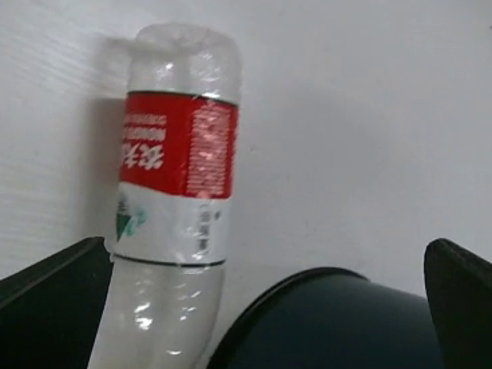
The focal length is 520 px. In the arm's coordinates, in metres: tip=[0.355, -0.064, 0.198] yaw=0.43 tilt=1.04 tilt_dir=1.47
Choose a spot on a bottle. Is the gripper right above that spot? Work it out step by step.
Bottle: pixel (167, 250)
Spot straight below the gripper: (60, 208)
Gap right in the picture ≈ 0.037 m
Gap up in the picture ≈ -0.021 m
Picture right, in the arm's axes = (cos(yaw), sin(yaw)) = (cos(0.43), sin(0.43)) = (0.909, 0.417)
Picture up, in the arm's axes = (-sin(yaw), cos(yaw)) = (-0.417, 0.909)
Move = gap right · picture right + gap up · picture up = 0.037 · (0.909, 0.417) + (-0.021) · (-0.417, 0.909) = (0.042, -0.004) m
New position = tip + move = (0.355, -0.064) + (0.042, -0.004) = (0.397, -0.068) m
Length of the move = √(0.042² + (-0.004)²) = 0.042 m
Lined up (within 0.02 m)? 0.042 ≥ 0.02, so no
